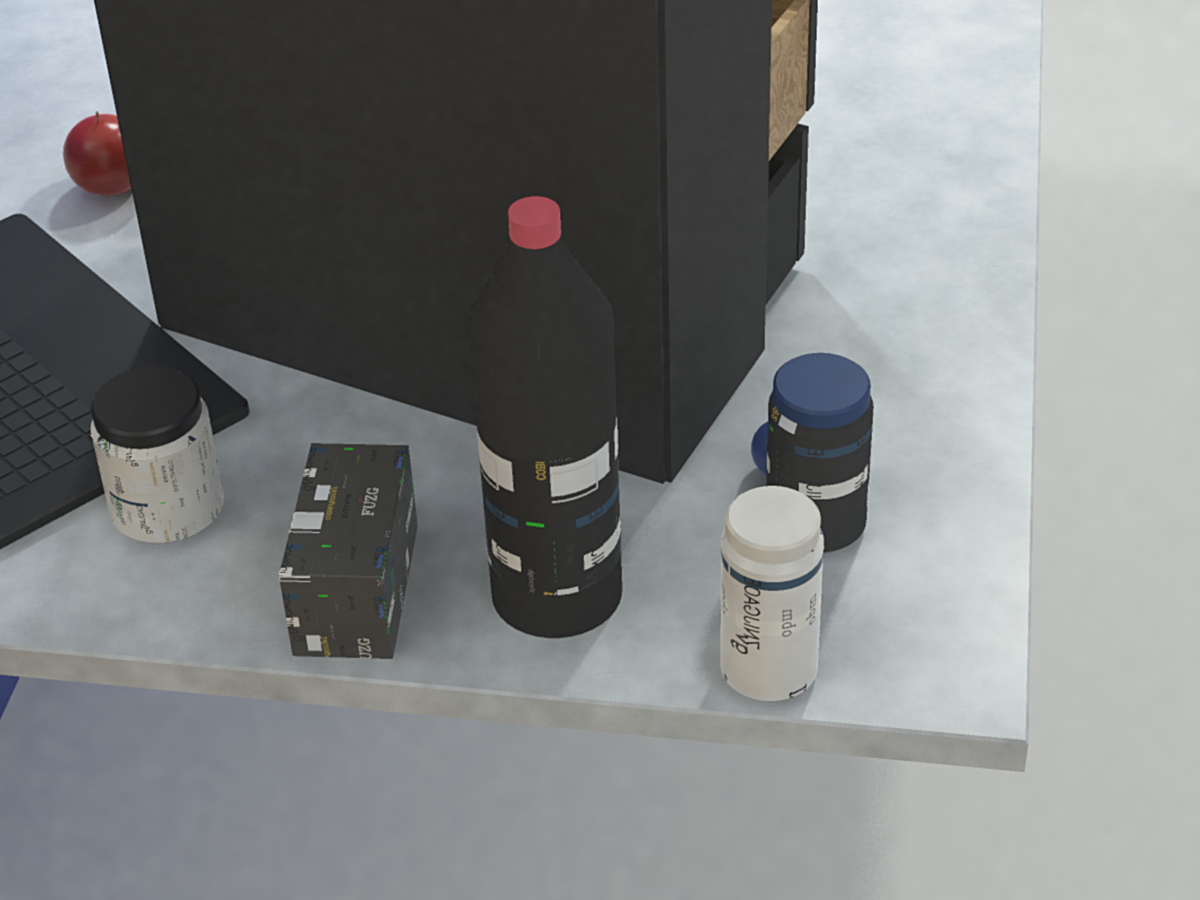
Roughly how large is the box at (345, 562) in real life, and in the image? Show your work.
Actual span ≈ 14.6 cm
Edges: (328, 656), (367, 444)
Apparent span = √((367 − 328)² + (656 − 444)²) = 216 px
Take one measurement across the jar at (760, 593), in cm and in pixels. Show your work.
Actual span ≈ 6.1 cm
Edges: (721, 593), (820, 593)
Apparent span = 820 − 721 = 99 px
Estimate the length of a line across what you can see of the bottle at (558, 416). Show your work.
Actual span ≈ 8.6 cm
Edges: (476, 419), (616, 415)
Apparent span = √((616 − 476)² + (419 − 415)²) = 140 px
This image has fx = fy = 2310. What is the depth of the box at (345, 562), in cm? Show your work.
Distance from the camera = focal length × actual span / apparent span = 2310 × 14.6 / 216 = 156.1 cm
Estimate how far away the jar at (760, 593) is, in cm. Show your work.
Distance from the camera = focal length × actual span / apparent span = 2310 × 6.1 / 99 = 142.3 cm
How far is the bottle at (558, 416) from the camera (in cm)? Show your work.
Distance from the camera = focal length × actual span / apparent span = 2310 × 8.6 / 140 = 141.9 cm
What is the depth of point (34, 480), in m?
1.631
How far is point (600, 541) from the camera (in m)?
1.477
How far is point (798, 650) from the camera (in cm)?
143.7
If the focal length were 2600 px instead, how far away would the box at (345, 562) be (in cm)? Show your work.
Distance from the camera = focal length × actual span / apparent span = 2600 × 14.6 / 216 = 175.7 cm
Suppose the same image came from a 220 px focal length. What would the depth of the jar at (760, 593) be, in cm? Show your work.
Distance from the camera = focal length × actual span / apparent span = 220 × 6.1 / 99 = 13.6 cm
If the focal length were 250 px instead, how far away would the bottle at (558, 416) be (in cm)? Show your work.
Distance from the camera = focal length × actual span / apparent span = 250 × 8.6 / 140 = 15.4 cm
